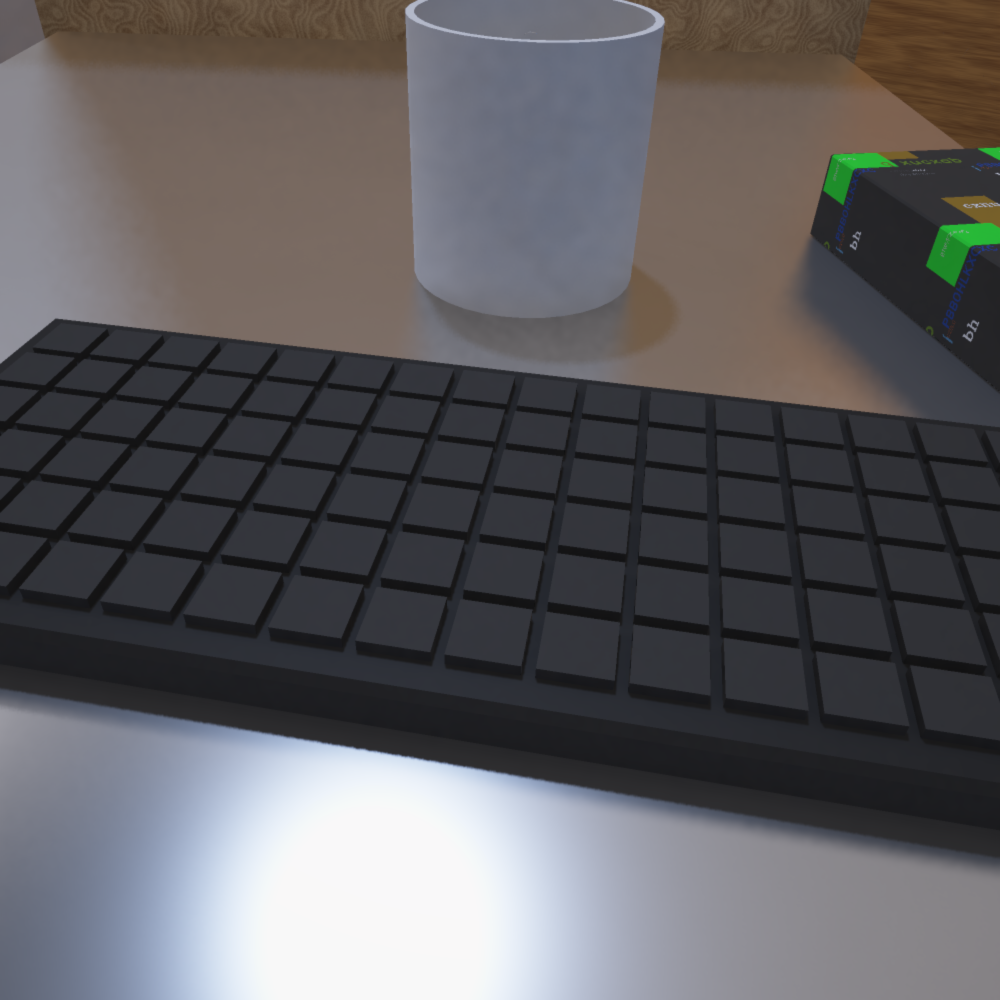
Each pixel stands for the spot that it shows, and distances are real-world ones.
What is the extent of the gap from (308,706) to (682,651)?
3.11 inches

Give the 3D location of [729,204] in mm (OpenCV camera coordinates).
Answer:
(113, -145, 425)

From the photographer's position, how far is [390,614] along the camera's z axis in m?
0.19

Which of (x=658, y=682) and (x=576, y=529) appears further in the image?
(x=576, y=529)

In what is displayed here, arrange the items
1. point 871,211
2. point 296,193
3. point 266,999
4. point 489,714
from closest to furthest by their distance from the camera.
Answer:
1. point 266,999
2. point 489,714
3. point 871,211
4. point 296,193

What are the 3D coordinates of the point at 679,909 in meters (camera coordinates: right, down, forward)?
(0.032, 0.074, 0.155)

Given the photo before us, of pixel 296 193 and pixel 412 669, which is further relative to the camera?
pixel 296 193

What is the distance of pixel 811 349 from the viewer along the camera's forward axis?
0.32 m

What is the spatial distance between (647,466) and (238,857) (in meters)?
0.14

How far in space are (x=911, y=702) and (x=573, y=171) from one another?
0.20 meters

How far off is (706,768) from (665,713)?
0.044ft

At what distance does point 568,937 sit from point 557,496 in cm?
10.6

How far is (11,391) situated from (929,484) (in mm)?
257

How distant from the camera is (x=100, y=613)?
0.615ft

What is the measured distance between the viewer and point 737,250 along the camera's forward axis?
1.254 ft

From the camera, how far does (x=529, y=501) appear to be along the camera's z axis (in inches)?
8.52

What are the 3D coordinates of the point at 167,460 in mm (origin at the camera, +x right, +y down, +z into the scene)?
(-87, -10, 225)

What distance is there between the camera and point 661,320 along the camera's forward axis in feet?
1.08

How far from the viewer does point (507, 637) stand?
0.18 metres

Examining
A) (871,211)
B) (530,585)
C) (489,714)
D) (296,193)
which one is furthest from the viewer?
(296,193)

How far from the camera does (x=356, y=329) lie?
317 millimetres

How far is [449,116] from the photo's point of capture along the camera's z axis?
29.1 centimetres

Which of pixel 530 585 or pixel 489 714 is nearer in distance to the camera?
pixel 489 714
